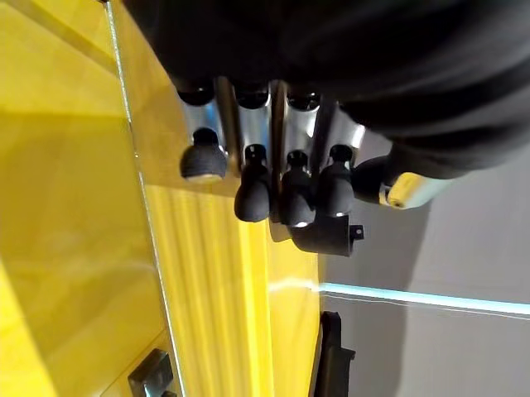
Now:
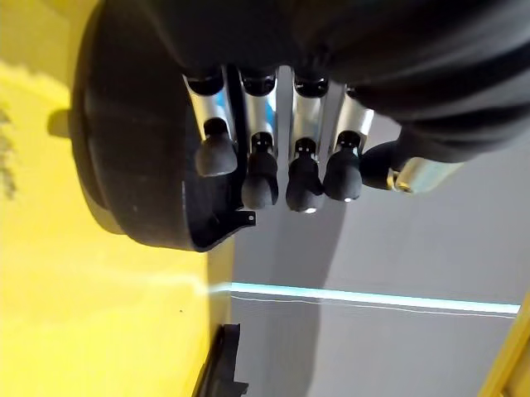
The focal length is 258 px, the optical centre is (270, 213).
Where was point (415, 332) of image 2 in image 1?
[516, 338]
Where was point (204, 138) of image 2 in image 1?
on the gripper
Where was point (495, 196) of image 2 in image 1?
out of view
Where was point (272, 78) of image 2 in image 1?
on the gripper
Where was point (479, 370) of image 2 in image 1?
out of view
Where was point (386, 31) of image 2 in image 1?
on the gripper
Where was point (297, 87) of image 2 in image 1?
on the gripper
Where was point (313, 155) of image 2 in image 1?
on the gripper
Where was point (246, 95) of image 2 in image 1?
on the gripper
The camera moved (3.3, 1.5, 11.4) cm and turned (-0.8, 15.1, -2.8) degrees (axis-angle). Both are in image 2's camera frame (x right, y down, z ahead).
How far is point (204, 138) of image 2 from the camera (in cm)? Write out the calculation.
In image 1: it moves with the camera, so can't triangulate
Depth: about 11.0 cm
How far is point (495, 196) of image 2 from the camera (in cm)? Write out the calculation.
In image 1: out of view, so can't triangulate
Depth: about 71.5 cm
